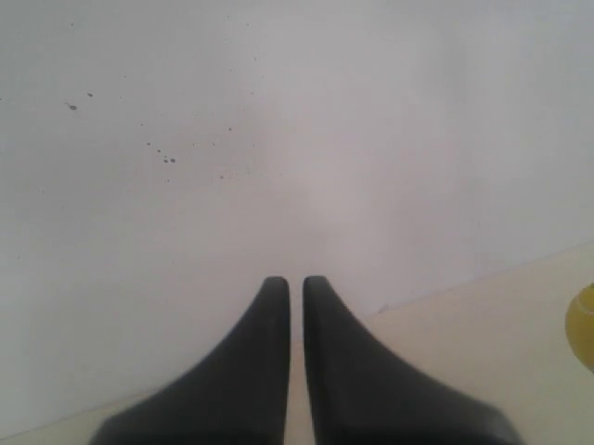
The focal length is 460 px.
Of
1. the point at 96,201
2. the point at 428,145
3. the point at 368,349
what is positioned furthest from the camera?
the point at 428,145

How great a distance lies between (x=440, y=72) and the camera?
71.4cm

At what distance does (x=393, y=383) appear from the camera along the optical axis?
66 mm

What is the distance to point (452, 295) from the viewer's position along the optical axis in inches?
31.13

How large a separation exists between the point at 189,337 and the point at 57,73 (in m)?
0.39

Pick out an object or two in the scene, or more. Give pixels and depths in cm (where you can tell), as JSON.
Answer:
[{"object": "ball", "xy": [582, 327]}, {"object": "speckled white wall", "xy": [278, 140], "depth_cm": 65.0}]

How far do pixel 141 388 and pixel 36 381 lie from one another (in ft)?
0.43

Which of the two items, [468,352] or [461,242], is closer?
[468,352]

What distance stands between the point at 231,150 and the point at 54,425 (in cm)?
43.3

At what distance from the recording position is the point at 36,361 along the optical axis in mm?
585

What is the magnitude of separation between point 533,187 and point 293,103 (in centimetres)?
47.2

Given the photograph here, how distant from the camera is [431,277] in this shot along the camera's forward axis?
78.4cm

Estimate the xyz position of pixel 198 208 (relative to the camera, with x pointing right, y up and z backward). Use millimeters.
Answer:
(-133, -9, -627)

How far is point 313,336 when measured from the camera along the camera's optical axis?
83 millimetres

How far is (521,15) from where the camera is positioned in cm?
74.3

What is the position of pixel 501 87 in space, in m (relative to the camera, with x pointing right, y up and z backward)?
(0.338, 0.187, -0.755)

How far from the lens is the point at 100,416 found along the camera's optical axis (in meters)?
0.61

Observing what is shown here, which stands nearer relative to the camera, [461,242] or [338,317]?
[338,317]
